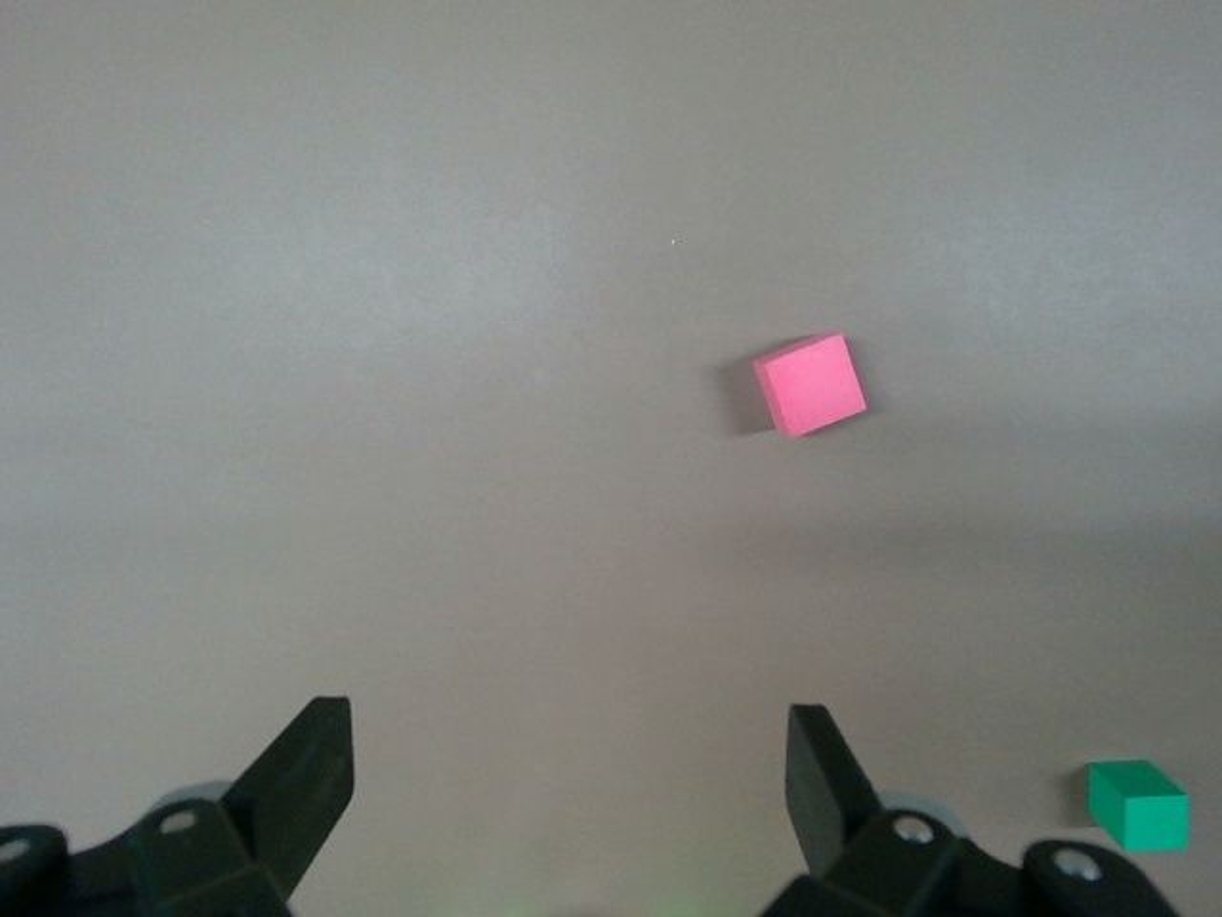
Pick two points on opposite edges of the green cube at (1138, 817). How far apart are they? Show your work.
Real size: about 7.3 cm
Endpoints: (1138, 761), (1138, 853)
Size in pixels = 853 - 761 = 92 px
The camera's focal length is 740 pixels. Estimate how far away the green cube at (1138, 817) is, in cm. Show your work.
Depth = focal length * real size / size in pixels = 740 * 7.3 / 92 = 58.7 cm
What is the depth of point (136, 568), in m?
0.647
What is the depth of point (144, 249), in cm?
59.9
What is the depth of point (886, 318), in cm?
58.5
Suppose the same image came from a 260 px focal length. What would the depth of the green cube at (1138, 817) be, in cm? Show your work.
Depth = focal length * real size / size in pixels = 260 * 7.3 / 92 = 20.6 cm
